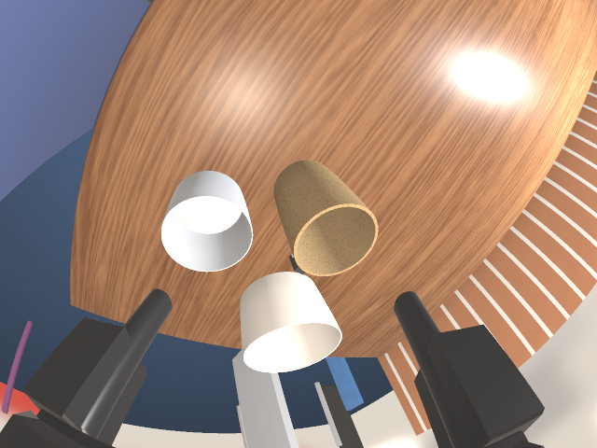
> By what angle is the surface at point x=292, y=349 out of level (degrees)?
About 86 deg.
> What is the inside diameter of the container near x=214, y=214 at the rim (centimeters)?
About 8.4 centimetres.
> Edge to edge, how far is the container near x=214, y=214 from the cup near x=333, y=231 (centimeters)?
About 2.9 centimetres.
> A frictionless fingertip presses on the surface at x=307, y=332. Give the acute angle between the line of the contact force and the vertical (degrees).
About 85 deg.
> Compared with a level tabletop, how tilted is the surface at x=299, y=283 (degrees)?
About 84 deg.
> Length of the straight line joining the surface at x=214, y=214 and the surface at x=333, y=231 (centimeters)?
About 13.5 centimetres.
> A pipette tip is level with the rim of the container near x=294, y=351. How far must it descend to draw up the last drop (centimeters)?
About 9.2 centimetres.
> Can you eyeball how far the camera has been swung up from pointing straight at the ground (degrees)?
About 38 deg.
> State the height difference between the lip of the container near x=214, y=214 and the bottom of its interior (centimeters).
About 6.0 centimetres.
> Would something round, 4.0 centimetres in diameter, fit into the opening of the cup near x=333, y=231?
Yes.
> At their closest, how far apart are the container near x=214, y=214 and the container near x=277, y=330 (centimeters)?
About 8.9 centimetres.
